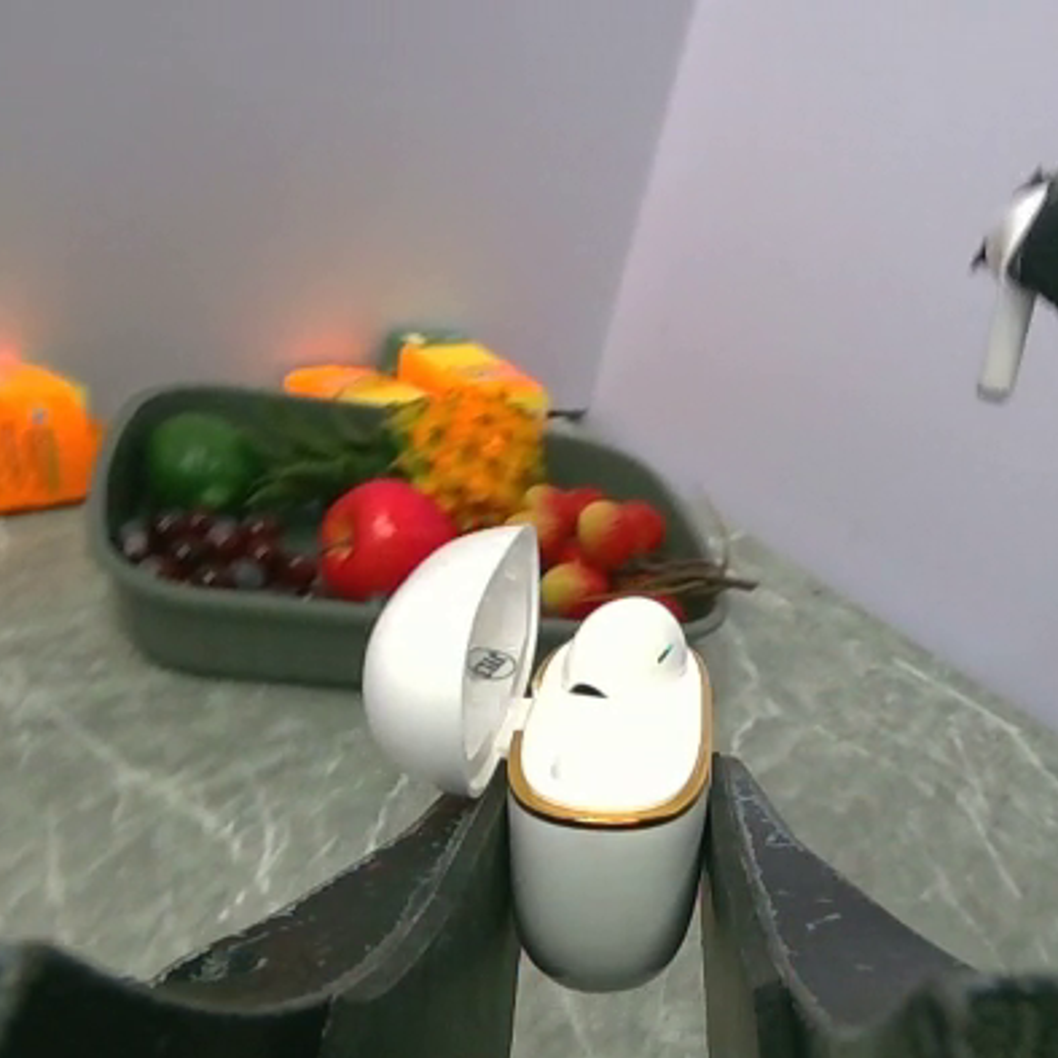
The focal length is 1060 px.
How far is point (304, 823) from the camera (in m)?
0.478
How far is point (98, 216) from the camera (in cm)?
62.2
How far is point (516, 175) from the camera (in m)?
0.810
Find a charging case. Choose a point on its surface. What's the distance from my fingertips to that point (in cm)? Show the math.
Where the fingertips would meet: pixel (620, 776), depth ≈ 14.9 cm
Charging case: pixel (602, 745), depth ≈ 11.8 cm
Forward = object depth − fingertip depth = 11.8 − 14.9 = -3.1 cm
Right of the fingertips ≈ -0.1 cm
Down from the fingertips ≈ -0.7 cm
Total distance = √(forward² + right² + down²) = √((-3.1)² + (-0.1)² + (-0.7)²) = 3.2 cm
